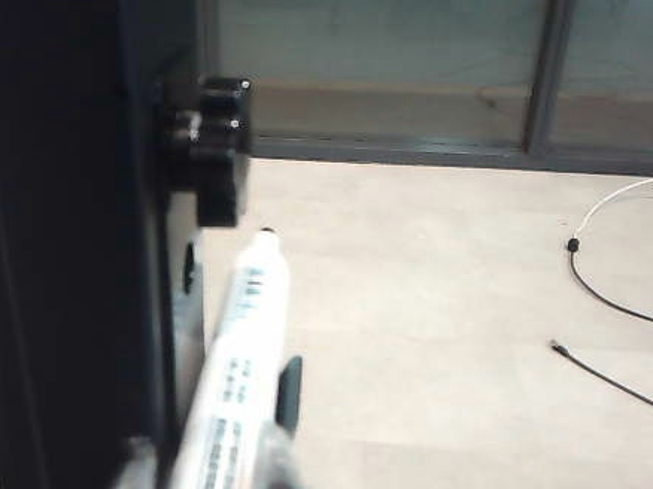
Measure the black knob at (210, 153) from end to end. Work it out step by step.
Real span: about 2.2 cm
Edges: (210, 79), (210, 225)
Apparent span = 225 - 79 = 146 px
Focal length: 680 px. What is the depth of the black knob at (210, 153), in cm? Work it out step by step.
Depth = focal length * real span / apparent span = 680 * 2.2 / 146 = 10.2 cm
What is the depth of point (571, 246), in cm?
178.8
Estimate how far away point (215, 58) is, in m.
2.10
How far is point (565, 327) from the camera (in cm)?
148.6
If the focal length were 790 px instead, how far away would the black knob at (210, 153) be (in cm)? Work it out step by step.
Depth = focal length * real span / apparent span = 790 * 2.2 / 146 = 11.9 cm
